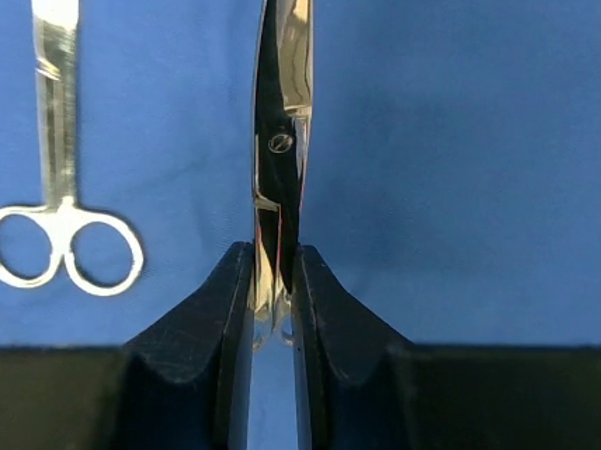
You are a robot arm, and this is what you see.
**Question:** Give me the range from the camera to the spot at (x=304, y=272). Report lengths in centimetres. Roughly is fine. Digits only.
**Answer:** 12

**Question:** Estimate the distance that separates the spot at (x=304, y=272) and the spot at (x=468, y=188). Report lengths in centimetres. Roughly is fine. Digits only.
**Answer:** 7

**Question:** The spot at (x=162, y=255): more than 7 centimetres from the lens or not? True or false?
**Answer:** True.

**Question:** Please determine how far apart the spot at (x=162, y=255) and the spot at (x=403, y=327) are. Report lengths in centimetres. Roughly is fine. Digits only.
**Answer:** 8

**Question:** Find the depth of the spot at (x=445, y=335). Report lengths in centimetres. Roughly is fine. Digits only.
**Answer:** 19

**Question:** What's the depth of the spot at (x=403, y=327) in this frame (centimetres)? Roughly is fine. Digits only.
**Answer:** 19

**Question:** Can you estimate how far the spot at (x=243, y=244) is from the spot at (x=149, y=100) (centimetres)? Roughly is fine. Digits only.
**Answer:** 5

**Question:** what depth is the spot at (x=468, y=188) at
Report lengths in centimetres. Roughly is fine. Digits only.
**Answer:** 17

